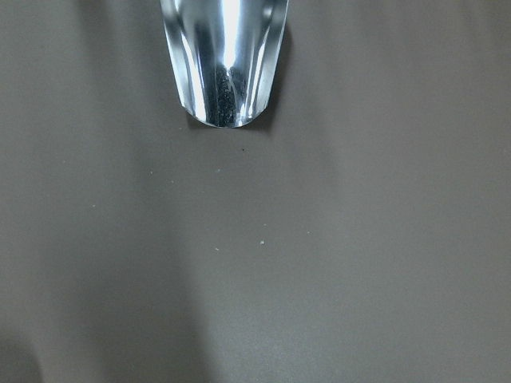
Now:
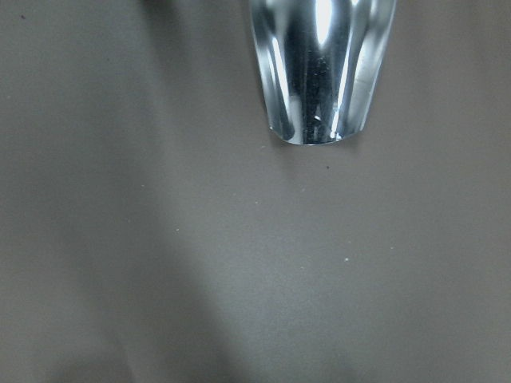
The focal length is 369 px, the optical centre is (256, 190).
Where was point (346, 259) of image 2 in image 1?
[262, 242]
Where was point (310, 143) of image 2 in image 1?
[223, 125]
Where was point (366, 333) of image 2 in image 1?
[285, 322]
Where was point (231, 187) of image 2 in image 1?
[149, 166]
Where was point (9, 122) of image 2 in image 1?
out of view
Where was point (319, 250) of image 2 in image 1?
[235, 231]
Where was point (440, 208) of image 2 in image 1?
[355, 194]
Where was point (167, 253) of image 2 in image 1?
[84, 228]
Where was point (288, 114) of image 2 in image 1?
[200, 95]
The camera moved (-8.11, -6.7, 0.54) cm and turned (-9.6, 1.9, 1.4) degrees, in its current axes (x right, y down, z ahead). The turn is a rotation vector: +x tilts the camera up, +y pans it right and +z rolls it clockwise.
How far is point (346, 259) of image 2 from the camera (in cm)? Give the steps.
Same point in image 1: (262, 242)
Lens distortion: small
With the camera's turn undone = (262, 242) rotated by (9.6, -1.9, -1.4) degrees = (250, 180)
Parallax in x = 250 − 346 = -96 px
Pixels from centre = 250 − 256 = -6 px
Depth = (focal length × move right − pixels from centre × move ahead) ÷ parallax = (369 × (-8.11) − (-6) × 0.54) ÷ (-96) = (-2992.59 − (-3.24)) ÷ (-96) = -2989.35 ÷ (-96) = 31.1 cm
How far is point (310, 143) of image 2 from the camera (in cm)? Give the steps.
Same point in image 1: (223, 125)
Lens distortion: small
With the camera's turn undone = (223, 125) rotated by (9.6, -1.9, -1.4) degrees = (206, 59)
Parallax in x = 206 − 310 = -104 px
Pixels from centre = 206 − 256 = -50 px
Depth = (focal length × move right − pixels from centre × move ahead) ÷ parallax = (369 × (-8.11) − (-50) × 0.54) ÷ (-104) = (-2992.59 − (-27)) ÷ (-104) = -2965.59 ÷ (-104) = 28.5 cm
